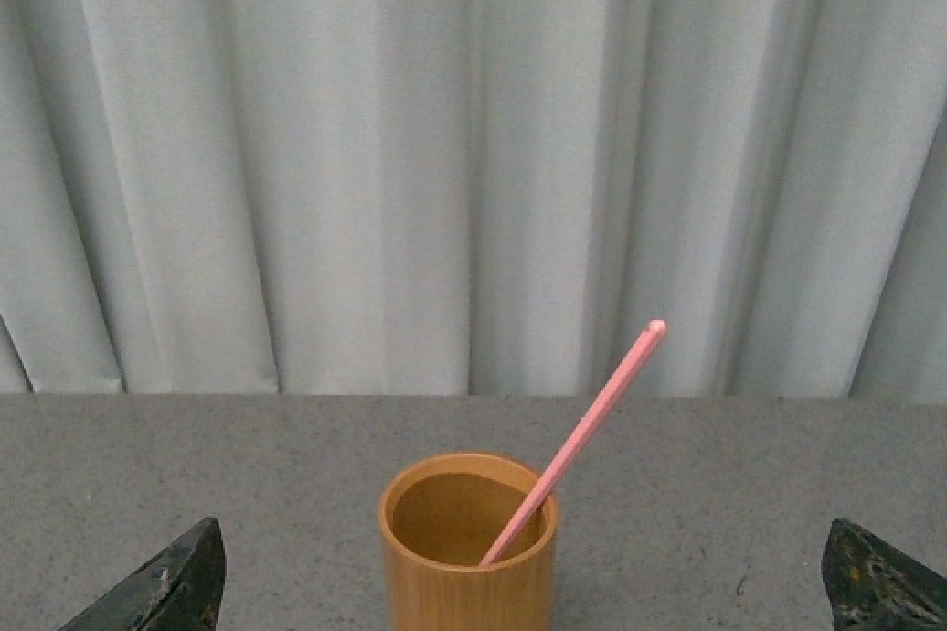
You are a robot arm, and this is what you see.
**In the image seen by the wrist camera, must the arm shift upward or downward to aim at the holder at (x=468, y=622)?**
Down.

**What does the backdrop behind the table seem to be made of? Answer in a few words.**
Pale grey curtain fabric

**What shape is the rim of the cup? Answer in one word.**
Round

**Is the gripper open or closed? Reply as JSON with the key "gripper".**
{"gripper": "open"}

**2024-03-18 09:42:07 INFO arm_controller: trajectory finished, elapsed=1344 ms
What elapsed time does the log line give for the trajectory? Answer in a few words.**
1344 ms

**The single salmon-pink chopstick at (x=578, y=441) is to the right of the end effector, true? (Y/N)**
Y.

